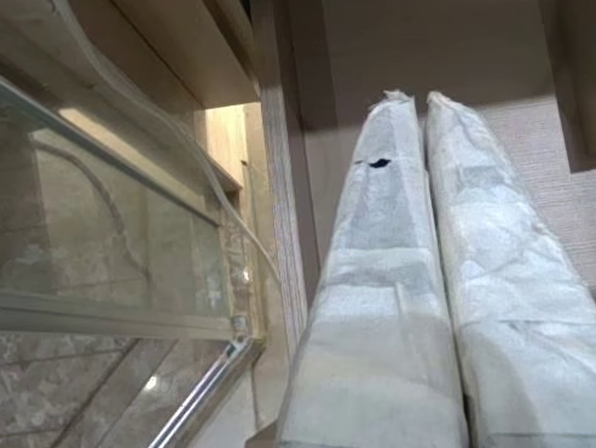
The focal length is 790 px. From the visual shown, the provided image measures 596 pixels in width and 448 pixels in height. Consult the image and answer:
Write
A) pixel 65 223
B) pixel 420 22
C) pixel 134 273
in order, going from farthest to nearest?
pixel 420 22, pixel 134 273, pixel 65 223

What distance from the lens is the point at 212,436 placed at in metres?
0.904

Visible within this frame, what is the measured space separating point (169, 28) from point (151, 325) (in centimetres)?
22.2

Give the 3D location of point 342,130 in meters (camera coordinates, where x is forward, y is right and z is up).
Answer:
(0.690, 0.037, 0.082)

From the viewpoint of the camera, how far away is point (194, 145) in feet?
2.400

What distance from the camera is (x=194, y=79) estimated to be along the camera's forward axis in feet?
2.235

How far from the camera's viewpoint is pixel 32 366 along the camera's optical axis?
91.3cm

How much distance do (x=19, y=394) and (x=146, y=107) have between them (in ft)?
1.533

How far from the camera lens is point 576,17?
634 millimetres

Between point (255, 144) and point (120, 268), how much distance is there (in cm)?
41.9

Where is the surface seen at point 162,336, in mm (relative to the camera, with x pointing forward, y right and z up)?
(622, -107, -87)

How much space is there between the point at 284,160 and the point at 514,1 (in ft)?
0.940

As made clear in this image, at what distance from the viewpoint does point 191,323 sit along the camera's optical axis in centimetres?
71.0

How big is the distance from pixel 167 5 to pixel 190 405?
484 mm

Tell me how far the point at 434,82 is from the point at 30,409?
1.888ft

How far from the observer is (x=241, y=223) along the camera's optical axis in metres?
0.912

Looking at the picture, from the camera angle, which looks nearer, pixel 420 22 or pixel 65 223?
pixel 65 223

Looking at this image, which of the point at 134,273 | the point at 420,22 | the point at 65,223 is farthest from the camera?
the point at 420,22

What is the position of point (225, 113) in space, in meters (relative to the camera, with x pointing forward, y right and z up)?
(0.825, -0.080, 0.116)

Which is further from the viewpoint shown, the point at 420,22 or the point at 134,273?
the point at 420,22

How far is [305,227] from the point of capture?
60.7cm

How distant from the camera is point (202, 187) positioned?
2.739 ft
